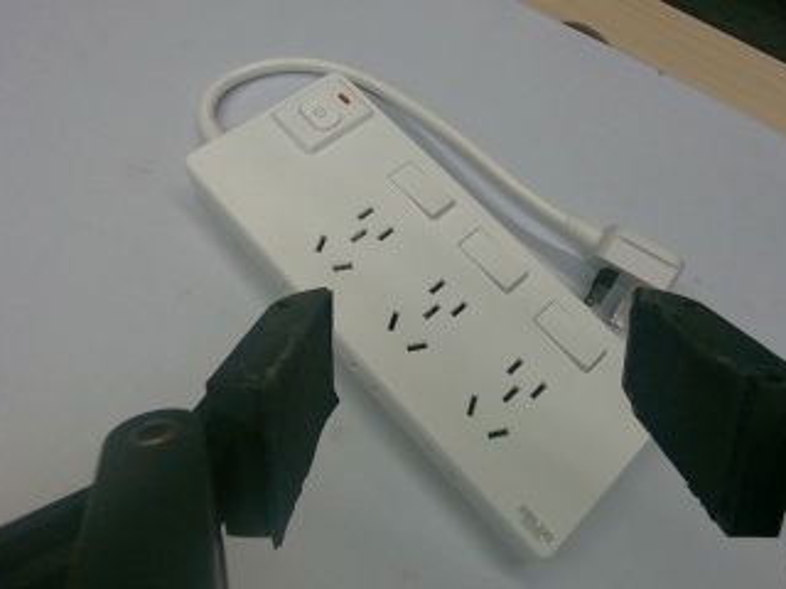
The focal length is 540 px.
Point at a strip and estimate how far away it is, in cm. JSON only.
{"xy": [428, 322], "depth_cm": 20.9}
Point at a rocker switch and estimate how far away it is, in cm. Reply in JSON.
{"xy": [320, 116], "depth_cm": 24.0}
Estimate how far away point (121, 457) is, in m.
0.063
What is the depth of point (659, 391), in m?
0.090
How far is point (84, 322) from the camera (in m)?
0.216
